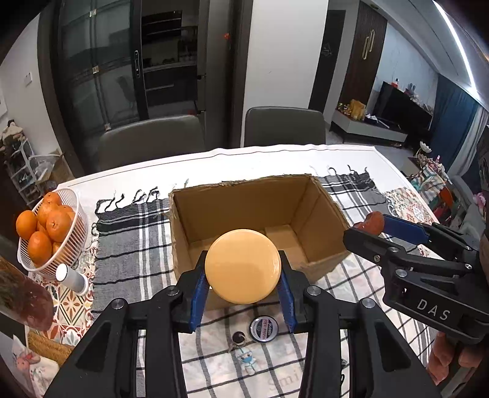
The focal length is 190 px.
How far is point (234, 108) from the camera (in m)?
1.267
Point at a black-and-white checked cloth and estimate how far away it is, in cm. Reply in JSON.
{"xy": [134, 264], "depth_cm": 32.0}
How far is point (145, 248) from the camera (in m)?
0.346
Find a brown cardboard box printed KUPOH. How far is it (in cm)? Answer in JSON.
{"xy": [291, 209], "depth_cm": 36.0}
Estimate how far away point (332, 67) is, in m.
2.017
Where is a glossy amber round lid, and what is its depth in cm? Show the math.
Pixel: (243, 267)
Edges: (204, 266), (281, 266)
Apparent span = 281 - 204 = 77 px
Real span ≈ 3.8 cm
Distance = focal length × real span / apparent span = 190 × 3.8 / 77 = 9.4 cm
